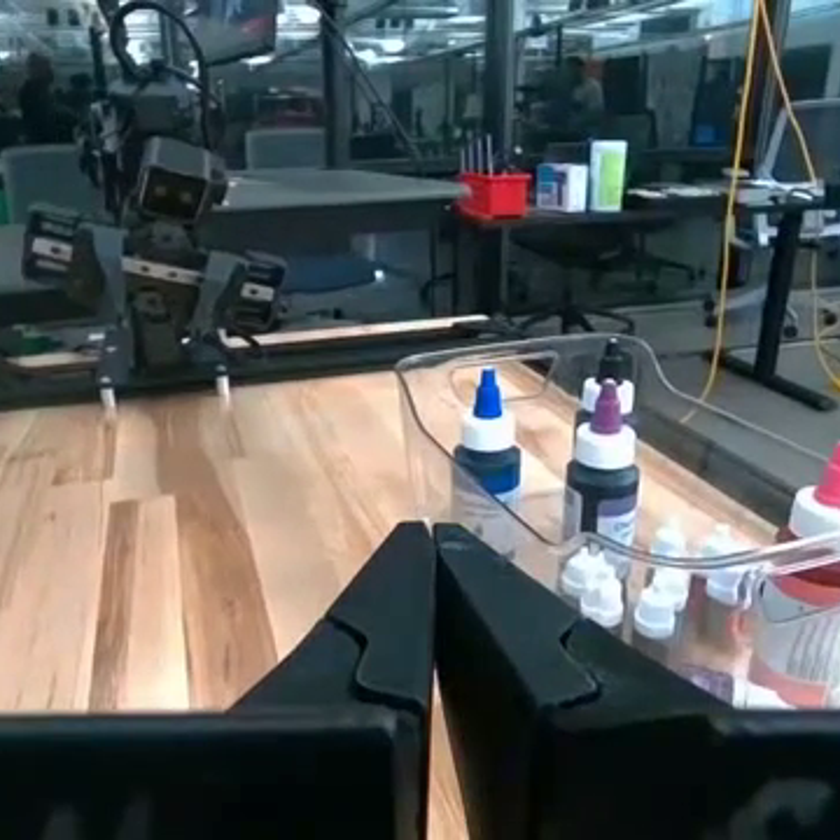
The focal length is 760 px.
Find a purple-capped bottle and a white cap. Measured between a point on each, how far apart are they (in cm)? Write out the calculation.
Purple-capped bottle: pixel (603, 458), depth ≈ 36.0 cm
White cap: pixel (656, 619), depth ≈ 33.3 cm
Offset in the image plane ≈ 7.2 cm
Depth offset = 36.0 - 33.3 = 2.7 cm
Straight-line distance = √(offset in the image plane² + depth offset²) = √(7.2² + 2.7²) = 7.7 cm
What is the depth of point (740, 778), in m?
0.036
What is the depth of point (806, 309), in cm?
373.4
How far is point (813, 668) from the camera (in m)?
0.305
